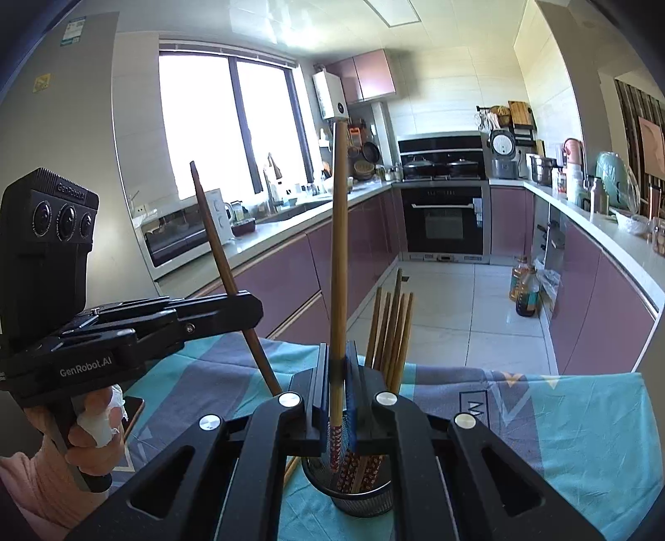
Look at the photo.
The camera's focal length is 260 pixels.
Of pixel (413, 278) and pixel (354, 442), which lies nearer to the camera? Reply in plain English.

pixel (354, 442)

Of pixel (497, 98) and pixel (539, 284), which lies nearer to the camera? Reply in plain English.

pixel (539, 284)

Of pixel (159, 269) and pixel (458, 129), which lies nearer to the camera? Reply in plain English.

pixel (159, 269)

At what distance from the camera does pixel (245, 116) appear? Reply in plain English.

I'd say 1.46 m.

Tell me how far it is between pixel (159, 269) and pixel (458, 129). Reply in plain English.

Close to 2.64 m.

